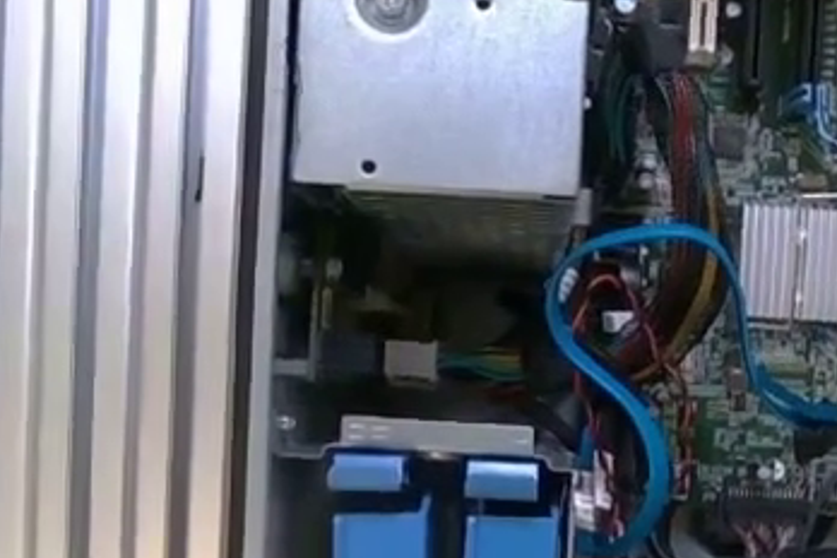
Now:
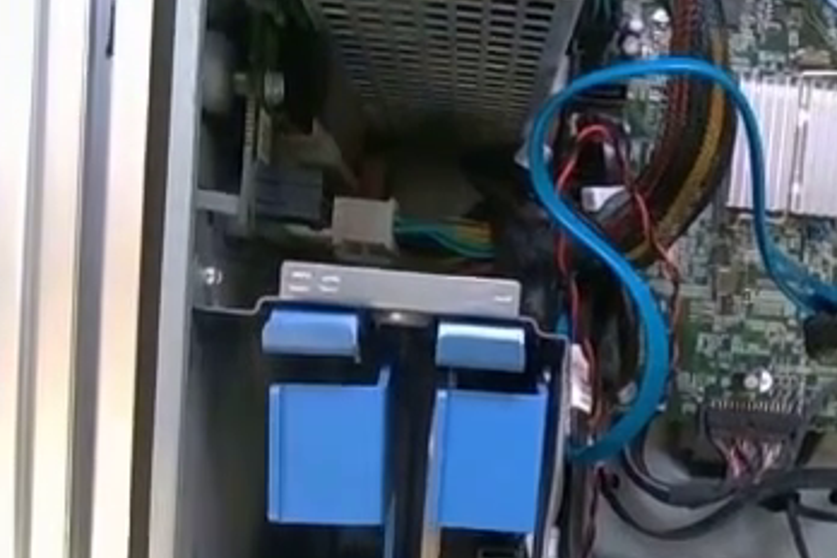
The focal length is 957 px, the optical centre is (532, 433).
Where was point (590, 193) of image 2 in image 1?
[610, 317]
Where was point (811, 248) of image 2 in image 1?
[816, 350]
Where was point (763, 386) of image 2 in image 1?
[777, 474]
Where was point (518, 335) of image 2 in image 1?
[532, 470]
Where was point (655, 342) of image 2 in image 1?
[655, 461]
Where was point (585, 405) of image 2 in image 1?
[607, 505]
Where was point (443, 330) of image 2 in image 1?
[472, 468]
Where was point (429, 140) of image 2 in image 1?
[470, 272]
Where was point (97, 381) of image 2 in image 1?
[189, 482]
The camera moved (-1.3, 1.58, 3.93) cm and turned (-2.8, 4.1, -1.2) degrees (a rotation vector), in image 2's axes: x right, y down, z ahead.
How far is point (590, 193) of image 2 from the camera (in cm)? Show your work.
Same point in image 1: (610, 317)
Lens distortion: small
Without the rotation = (610, 317) rotated by (2.8, -4.1, 1.2) degrees = (545, 271)
Disparity in y = 271 - 193 = 78 px
Pixels from centre = 271 - 433 = -162 px
Depth = (focal length * move down - pixels from centre * move ahead) / disparity = (957 * 1.58 - (-162) * 3.93) / 78 = (1512.06 - (-636.66)) / 78 = 2148.72 / 78 = 27.5 cm
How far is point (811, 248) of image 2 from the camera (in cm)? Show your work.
Same point in image 1: (816, 350)
Lens distortion: small
Without the rotation = (816, 350) rotated by (2.8, -4.1, 1.2) degrees = (746, 310)
Disparity in x = 746 - 811 = -65 px
Pixels from centre = 746 - 532 = 214 px
Depth = (focal length * move right - pixels from centre * move ahead) / disparity = (957 * (-1.3) - 214 * 3.93) / (-65) = (-1244.1 - 841.02) / (-65) = -2085.12 / (-65) = 32.1 cm
